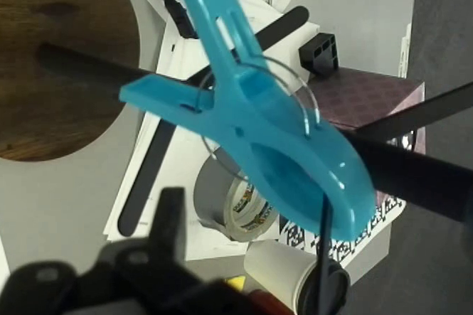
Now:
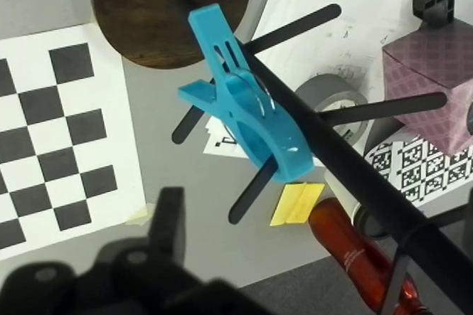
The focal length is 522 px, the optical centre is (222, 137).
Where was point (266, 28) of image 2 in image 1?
hidden
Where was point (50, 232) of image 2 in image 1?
out of view
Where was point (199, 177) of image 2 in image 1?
hidden
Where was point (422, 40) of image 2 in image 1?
[317, 90]
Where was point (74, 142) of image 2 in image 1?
out of view
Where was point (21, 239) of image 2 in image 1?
out of view
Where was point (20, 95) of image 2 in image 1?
out of view
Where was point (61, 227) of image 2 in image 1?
out of view
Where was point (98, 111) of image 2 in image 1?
out of view
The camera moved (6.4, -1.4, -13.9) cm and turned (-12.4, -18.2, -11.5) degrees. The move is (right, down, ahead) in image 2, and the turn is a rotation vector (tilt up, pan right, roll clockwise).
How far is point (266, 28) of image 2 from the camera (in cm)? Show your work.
In image 1: hidden, so can't triangulate
Estimated depth ≈ 60.6 cm
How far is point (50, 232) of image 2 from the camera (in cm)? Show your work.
In image 1: out of view, so can't triangulate
Estimated depth ≈ 64.3 cm
